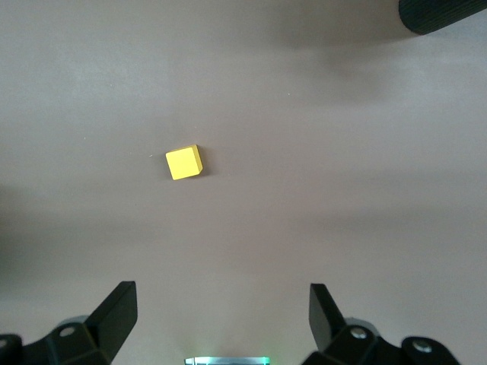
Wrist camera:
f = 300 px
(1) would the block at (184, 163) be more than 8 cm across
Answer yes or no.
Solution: no
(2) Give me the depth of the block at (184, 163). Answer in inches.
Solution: Along the camera's viewing axis, the block at (184, 163) is 20.2 in out.
